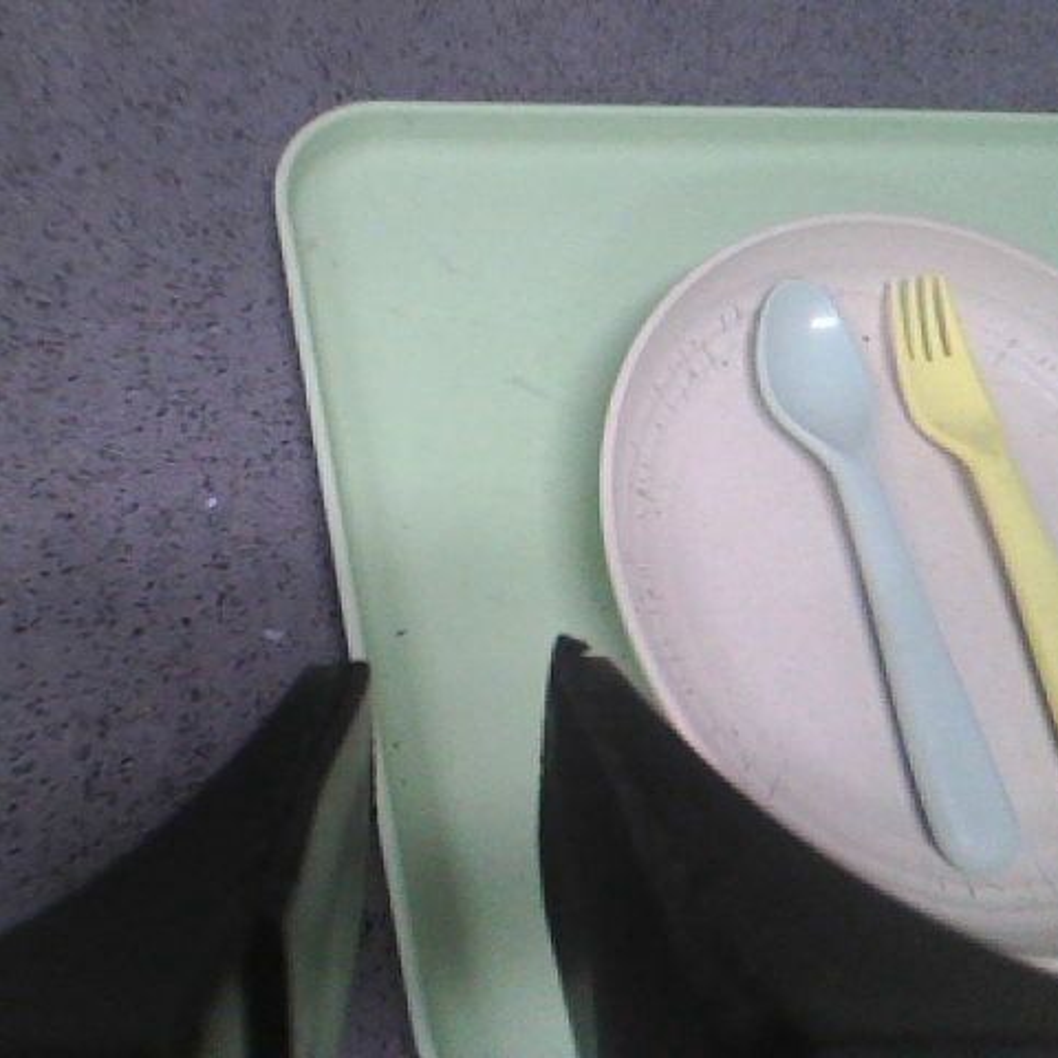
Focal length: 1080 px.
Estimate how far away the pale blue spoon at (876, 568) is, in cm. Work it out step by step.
Actual size ≈ 15.7 cm
Edges: (780, 285), (979, 872)
Apparent size = sqrt((979 - 780)^2 + (872 - 285)^2) = 620 px
Distance = focal length * actual size / apparent size = 1080 * 15.7 / 620 = 27.3 cm
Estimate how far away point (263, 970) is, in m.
0.069
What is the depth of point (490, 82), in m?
0.338
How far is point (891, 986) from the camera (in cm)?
6.1
